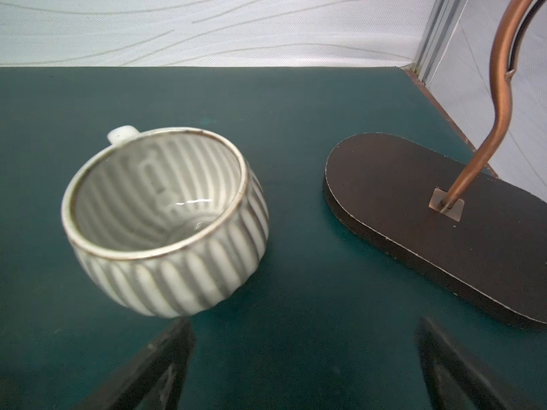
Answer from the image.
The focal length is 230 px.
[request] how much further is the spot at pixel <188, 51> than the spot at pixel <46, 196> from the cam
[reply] 6.2 inches
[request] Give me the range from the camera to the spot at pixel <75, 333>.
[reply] 6.3 inches
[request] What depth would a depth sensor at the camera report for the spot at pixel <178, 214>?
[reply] 7.3 inches
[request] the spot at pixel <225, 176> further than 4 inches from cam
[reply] Yes
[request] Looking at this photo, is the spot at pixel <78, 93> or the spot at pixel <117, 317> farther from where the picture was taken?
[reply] The spot at pixel <78, 93>
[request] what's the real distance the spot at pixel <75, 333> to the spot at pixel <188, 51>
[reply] 15.0 inches
